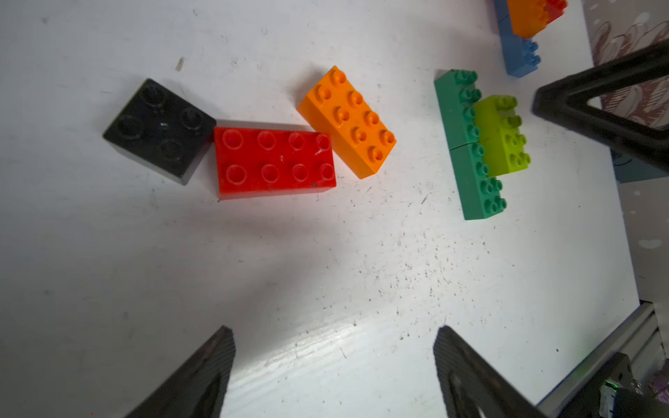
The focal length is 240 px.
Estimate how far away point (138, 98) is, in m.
0.101
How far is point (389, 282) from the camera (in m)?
0.174
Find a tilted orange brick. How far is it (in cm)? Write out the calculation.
Position in the image: (347, 121)
Edges: (315, 86), (384, 162)
Size in pixels = sqrt((384 - 315)^2 + (162 - 86)^2) = 103 px
Real size: about 6.1 cm
Distance from the camera = focal length * real size / size in pixels = 240 * 6.1 / 103 = 14.2 cm
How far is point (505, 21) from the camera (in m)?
0.287
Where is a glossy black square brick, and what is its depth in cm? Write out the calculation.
Position in the image: (159, 130)
Edges: (143, 161), (182, 98)
Size in pixels = sqrt((182 - 143)^2 + (161 - 98)^2) = 74 px
Real size: about 3.2 cm
Distance from the camera = focal length * real size / size in pixels = 240 * 3.2 / 74 = 10.4 cm
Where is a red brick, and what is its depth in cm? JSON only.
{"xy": [275, 161], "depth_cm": 12.6}
